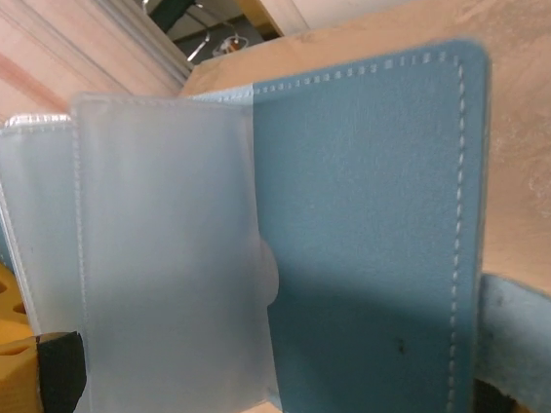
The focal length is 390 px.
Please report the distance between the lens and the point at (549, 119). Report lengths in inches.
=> 13.5 inches, roughly.
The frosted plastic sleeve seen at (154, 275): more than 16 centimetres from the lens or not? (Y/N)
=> N
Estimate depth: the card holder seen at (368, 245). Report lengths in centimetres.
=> Roughly 8.3 centimetres.
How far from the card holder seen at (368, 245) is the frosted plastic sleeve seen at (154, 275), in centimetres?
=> Around 6.0 centimetres, point to point.
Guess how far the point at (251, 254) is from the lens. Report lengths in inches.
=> The depth is 4.7 inches.
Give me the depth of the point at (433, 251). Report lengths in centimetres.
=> It's about 7.1 centimetres away.
